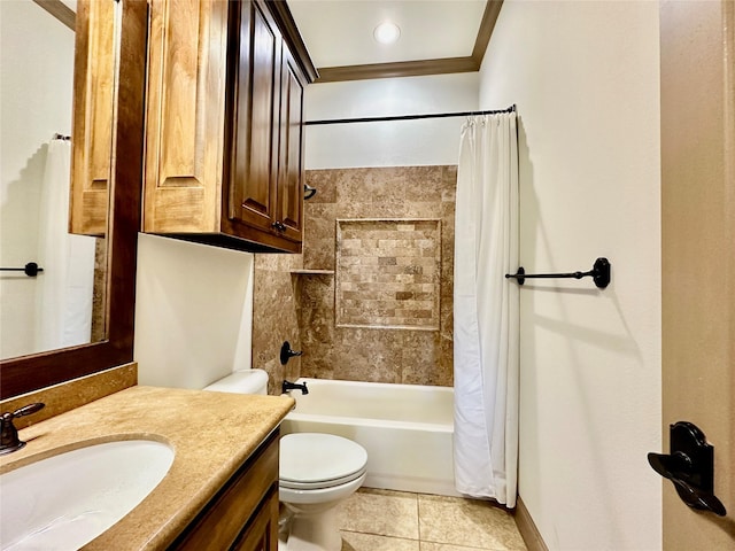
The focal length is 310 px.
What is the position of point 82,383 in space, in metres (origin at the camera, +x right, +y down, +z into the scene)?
(-0.77, 0.29, 0.84)

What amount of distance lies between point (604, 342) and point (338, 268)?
203cm

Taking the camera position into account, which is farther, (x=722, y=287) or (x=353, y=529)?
(x=353, y=529)

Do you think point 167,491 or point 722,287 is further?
point 167,491

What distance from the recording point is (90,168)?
91cm

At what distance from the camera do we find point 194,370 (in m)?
1.33

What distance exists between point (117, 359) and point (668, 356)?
133 centimetres

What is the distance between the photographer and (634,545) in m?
0.78

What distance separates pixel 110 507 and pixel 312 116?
9.28 ft

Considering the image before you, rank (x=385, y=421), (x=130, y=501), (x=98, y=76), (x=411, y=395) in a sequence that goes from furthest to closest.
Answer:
(x=411, y=395), (x=385, y=421), (x=98, y=76), (x=130, y=501)

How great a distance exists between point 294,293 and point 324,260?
39 centimetres

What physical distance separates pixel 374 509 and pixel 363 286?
1.52m

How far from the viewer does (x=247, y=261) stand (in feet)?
5.81

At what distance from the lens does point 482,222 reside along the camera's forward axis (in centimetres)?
172

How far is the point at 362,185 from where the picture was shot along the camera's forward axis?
8.68 ft

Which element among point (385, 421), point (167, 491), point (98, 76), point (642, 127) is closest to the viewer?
point (167, 491)

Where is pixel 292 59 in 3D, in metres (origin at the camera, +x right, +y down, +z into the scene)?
(-0.36, -1.03, 1.48)

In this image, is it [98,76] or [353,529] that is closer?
[98,76]

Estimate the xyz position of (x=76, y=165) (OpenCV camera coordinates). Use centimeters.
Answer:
(-82, -31, 87)

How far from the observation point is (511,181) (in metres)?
1.66

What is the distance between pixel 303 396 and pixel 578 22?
2668 millimetres

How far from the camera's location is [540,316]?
1379 millimetres

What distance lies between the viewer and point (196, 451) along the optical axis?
0.62 metres
